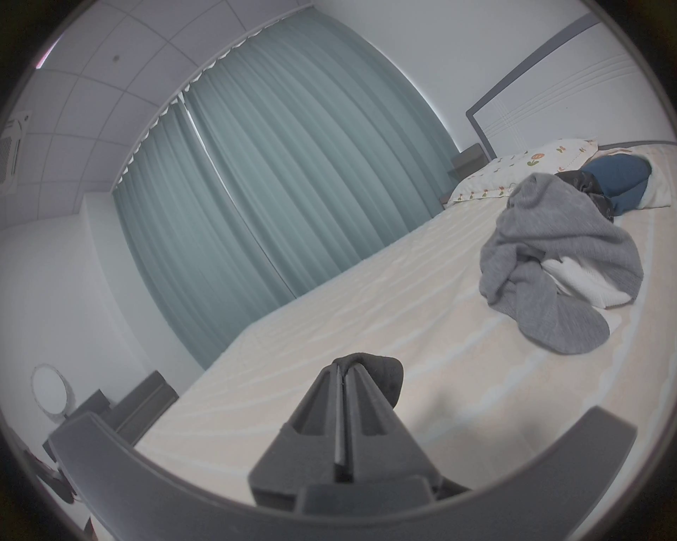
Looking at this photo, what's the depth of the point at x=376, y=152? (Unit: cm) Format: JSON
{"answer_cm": 114.9}
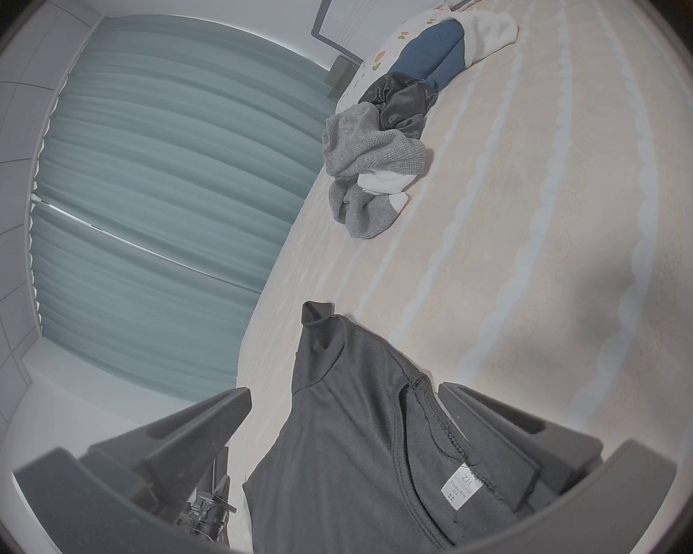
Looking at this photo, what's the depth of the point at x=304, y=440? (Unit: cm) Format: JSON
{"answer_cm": 23.6}
